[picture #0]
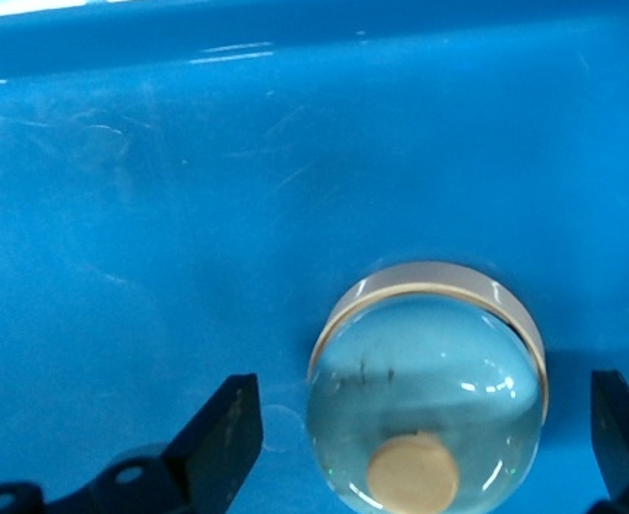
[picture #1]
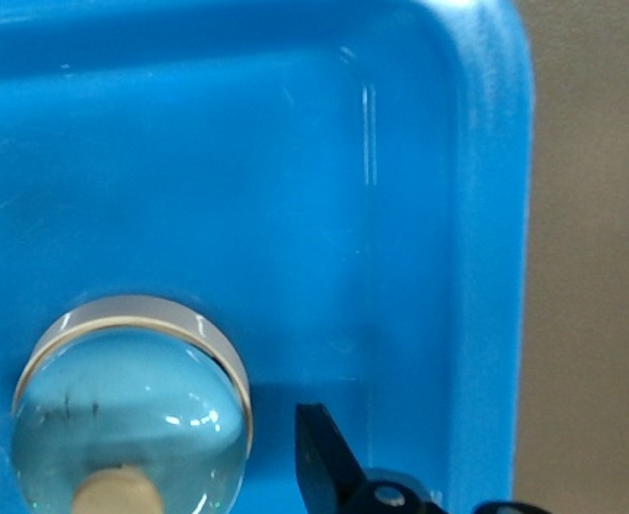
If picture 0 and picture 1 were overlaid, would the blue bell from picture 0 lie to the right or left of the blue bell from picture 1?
right
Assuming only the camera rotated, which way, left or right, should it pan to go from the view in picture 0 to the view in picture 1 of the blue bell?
right
